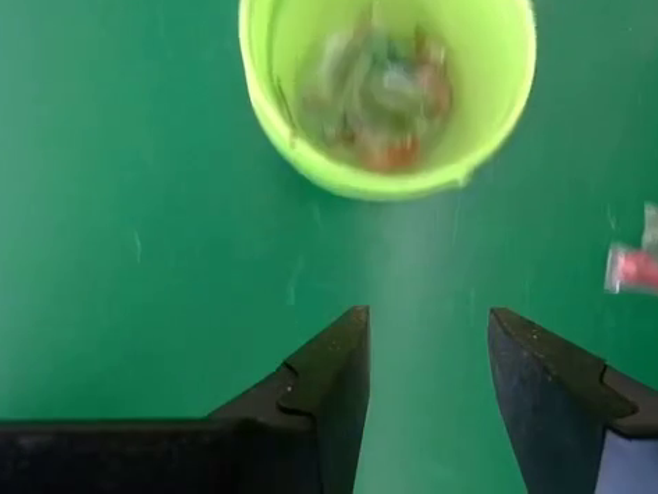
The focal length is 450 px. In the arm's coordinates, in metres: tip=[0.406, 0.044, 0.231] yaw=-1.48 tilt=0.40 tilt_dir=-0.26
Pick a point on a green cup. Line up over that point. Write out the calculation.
Green cup: at (484, 22)
Spot straight below the gripper: (360, 281)
Offset right in the picture ≈ 0.059 m
Offset up in the picture ≈ 0.145 m
Picture right, in the arm's axes = (cos(yaw), sin(yaw)) = (cos(-1.48), sin(-1.48)) = (0.091, -0.996)
Picture up, in the arm's axes = (-sin(yaw), cos(yaw)) = (0.996, 0.091)
Move = offset right * picture right + offset up * picture up = 0.059 * (0.091, -0.996) + 0.145 * (0.996, 0.091) = (0.150, -0.046) m
Goal = tip + move = (0.406, 0.044) + (0.150, -0.046) = (0.556, -0.002) m
Distance to move = sqrt(0.150^2 + (-0.046)^2) = 0.157 m
Lined up to begin with (within 0.02 m)? 0.157 >= 0.02, so no
